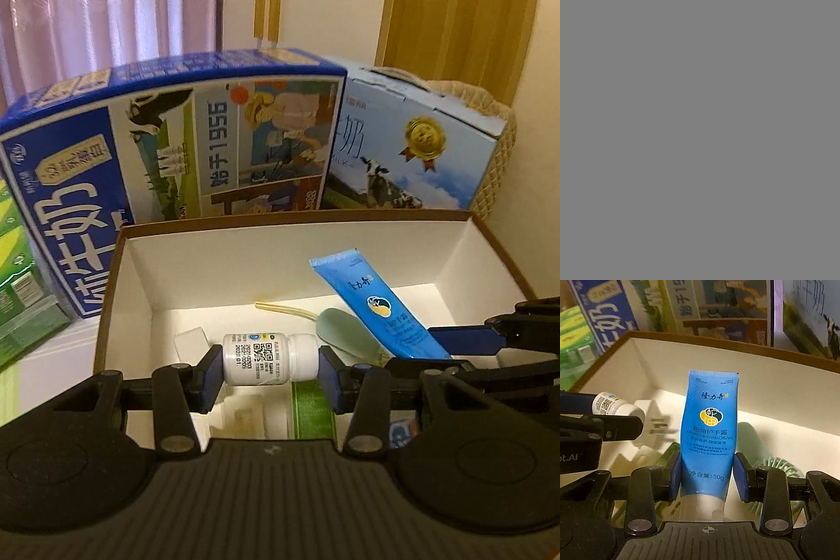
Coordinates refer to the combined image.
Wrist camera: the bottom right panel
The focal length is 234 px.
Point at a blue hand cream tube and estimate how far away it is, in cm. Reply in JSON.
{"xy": [710, 423], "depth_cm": 15.9}
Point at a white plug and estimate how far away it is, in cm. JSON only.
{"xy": [653, 416], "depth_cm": 30.0}
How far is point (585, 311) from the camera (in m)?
0.301
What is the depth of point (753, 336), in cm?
29.0
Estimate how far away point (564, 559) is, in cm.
3.8
